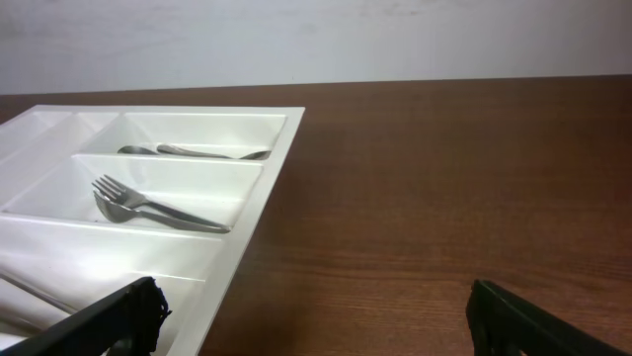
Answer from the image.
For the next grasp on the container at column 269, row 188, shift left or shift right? Aligning the TCP with the container at column 269, row 188 requires a shift to the left.
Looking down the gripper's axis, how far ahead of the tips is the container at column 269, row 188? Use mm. The container at column 269, row 188 lies ahead of the gripper tips, along the gripper axis, by 211 millimetres.
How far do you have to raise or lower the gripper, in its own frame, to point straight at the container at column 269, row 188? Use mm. For the arm to point straight at the container at column 269, row 188, its up/down shift in the end effector's frame is 70 millimetres down.
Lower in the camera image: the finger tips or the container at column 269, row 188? The finger tips are lower in the camera image.
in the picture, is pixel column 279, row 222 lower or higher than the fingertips In the picture, pixel column 279, row 222 appears higher than the fingertips.
